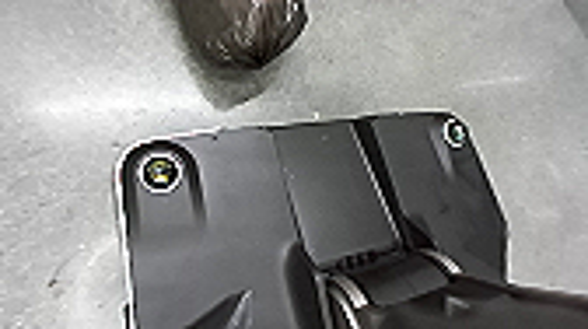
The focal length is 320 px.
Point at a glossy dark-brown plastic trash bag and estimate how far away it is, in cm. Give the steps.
Position in the image: (246, 29)
Opposite edges: (190, 35), (295, 35)
Apparent size = 295 - 190 = 105 px
Actual size ~ 23.0 cm
Distance = focal length * actual size / apparent size = 320 * 23.0 / 105 = 70.1 cm
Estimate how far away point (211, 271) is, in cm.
43.3
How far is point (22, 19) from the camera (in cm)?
68.9
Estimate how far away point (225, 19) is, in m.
0.64
